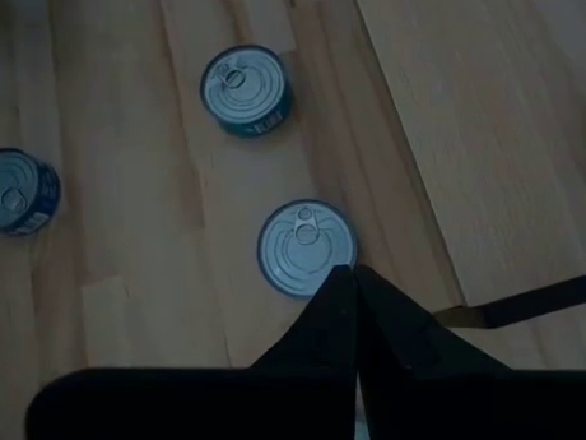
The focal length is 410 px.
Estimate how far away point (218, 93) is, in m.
0.400
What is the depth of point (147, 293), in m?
0.390
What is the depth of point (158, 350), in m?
0.376
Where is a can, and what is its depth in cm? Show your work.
Position in the image: (306, 248)
Opposite edges: (263, 276), (343, 216)
Size in pixels = √((343 - 263)² + (276 - 216)²) = 100 px
Real size ≈ 8.5 cm
Distance = focal length × real size / size in pixels = 410 × 8.5 / 100 = 34.9 cm
